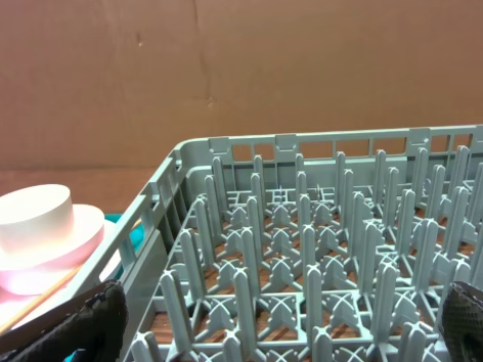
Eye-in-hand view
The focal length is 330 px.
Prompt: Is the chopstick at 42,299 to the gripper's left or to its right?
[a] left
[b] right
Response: a

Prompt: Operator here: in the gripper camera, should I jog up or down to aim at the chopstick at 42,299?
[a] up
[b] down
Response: b

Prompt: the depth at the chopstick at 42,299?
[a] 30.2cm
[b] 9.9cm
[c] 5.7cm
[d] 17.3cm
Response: a

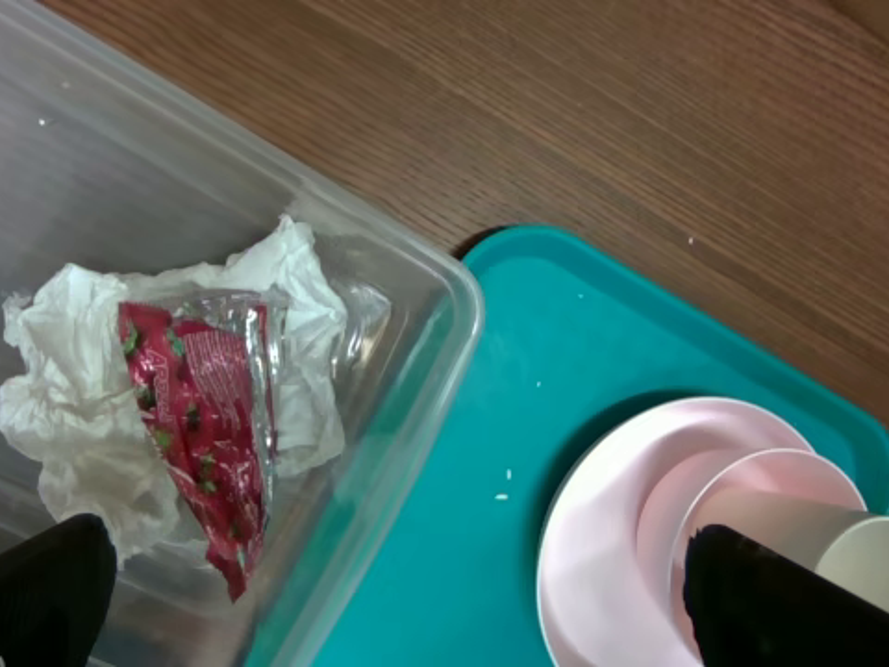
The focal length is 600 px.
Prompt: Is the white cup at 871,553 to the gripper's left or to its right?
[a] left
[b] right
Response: b

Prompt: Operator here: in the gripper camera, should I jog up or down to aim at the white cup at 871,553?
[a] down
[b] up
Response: a

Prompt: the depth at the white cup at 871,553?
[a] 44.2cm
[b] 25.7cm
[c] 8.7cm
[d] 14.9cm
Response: b

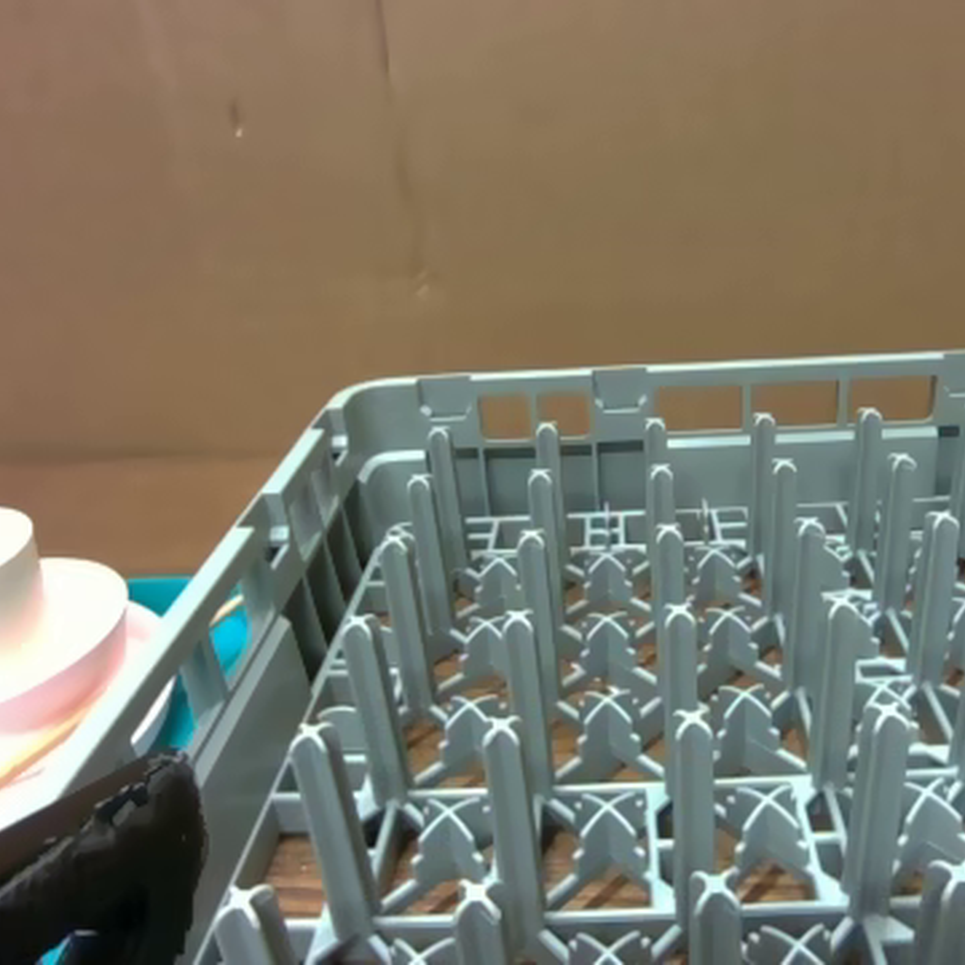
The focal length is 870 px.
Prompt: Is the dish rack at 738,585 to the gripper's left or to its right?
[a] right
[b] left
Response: a

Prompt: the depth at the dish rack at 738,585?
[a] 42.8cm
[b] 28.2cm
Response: a

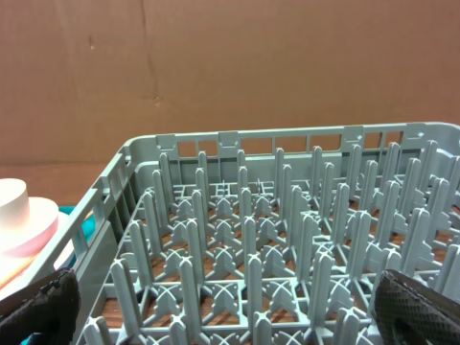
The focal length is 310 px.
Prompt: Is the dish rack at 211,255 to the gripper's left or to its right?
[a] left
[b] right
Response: a

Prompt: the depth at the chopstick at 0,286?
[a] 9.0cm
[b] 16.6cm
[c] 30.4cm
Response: c

